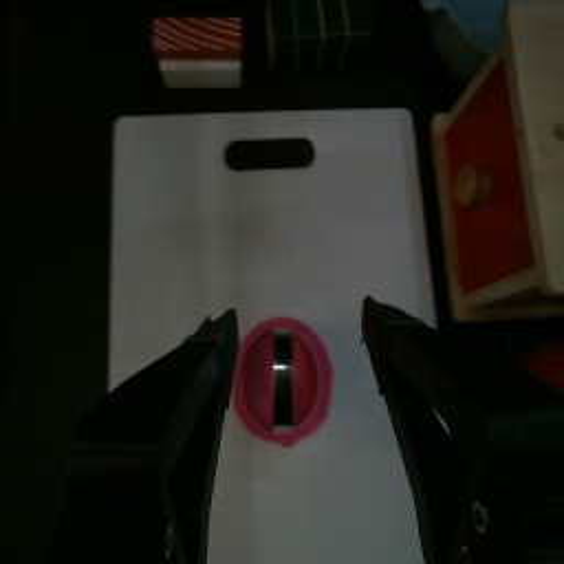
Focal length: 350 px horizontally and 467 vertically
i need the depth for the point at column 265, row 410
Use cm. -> 26.8 cm
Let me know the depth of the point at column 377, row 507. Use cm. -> 27.6 cm
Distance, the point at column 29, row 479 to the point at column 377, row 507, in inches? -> 10.4 in
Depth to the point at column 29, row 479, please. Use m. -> 0.251 m
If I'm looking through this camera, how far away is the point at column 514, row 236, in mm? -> 243 mm
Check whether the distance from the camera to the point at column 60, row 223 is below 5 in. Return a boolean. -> False
